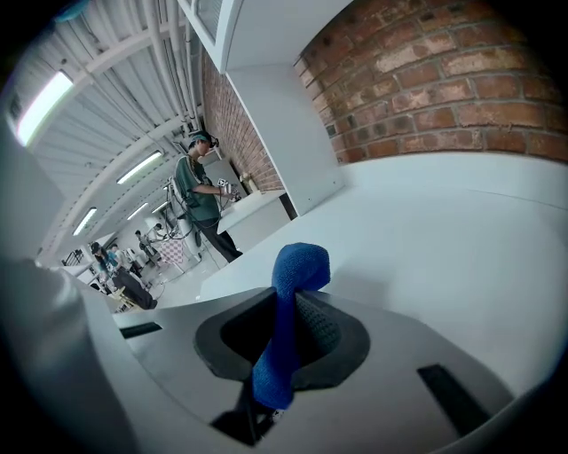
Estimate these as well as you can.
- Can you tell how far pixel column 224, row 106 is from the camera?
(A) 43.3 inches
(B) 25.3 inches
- A
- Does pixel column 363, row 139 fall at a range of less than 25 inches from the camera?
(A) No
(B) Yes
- B
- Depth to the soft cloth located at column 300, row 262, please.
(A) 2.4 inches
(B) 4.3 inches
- B
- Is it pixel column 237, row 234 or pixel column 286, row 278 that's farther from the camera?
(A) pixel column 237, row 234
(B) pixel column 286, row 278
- A
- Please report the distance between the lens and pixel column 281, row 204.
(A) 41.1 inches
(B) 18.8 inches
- A
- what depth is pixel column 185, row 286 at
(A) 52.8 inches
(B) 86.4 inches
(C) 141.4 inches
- B
